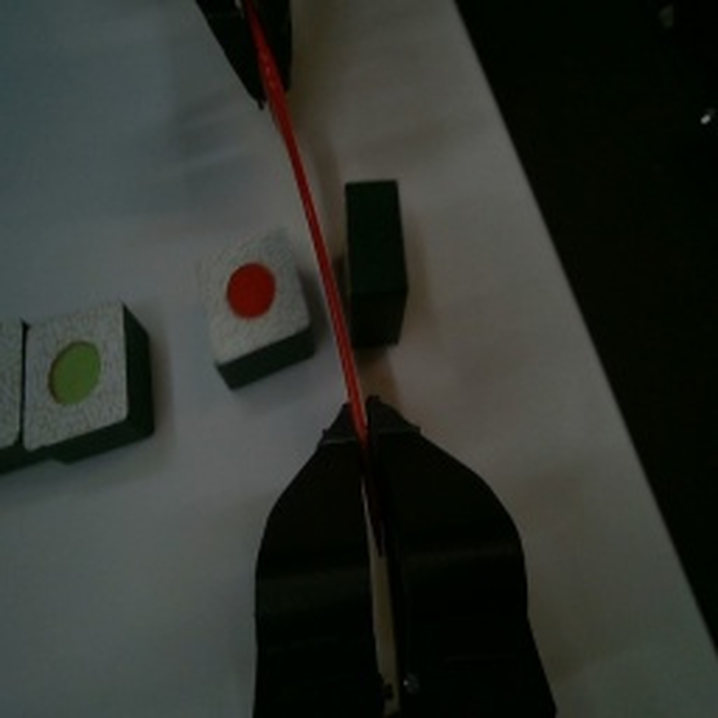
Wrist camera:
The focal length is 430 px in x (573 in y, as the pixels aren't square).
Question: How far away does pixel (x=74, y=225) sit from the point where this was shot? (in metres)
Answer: 0.196 m

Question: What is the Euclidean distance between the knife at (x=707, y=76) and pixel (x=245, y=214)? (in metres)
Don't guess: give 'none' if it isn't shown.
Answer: none

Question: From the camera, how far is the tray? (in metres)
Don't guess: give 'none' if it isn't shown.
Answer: none

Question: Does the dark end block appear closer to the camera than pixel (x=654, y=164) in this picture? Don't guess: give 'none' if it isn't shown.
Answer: yes

